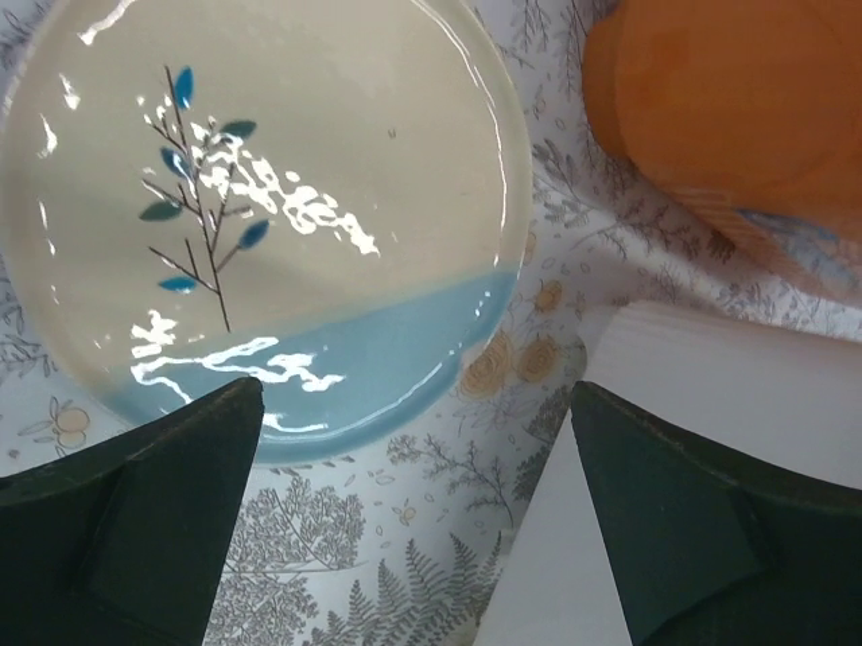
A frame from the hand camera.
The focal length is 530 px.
Which way must you shift to be aligned with the cream plate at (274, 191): left or right? left
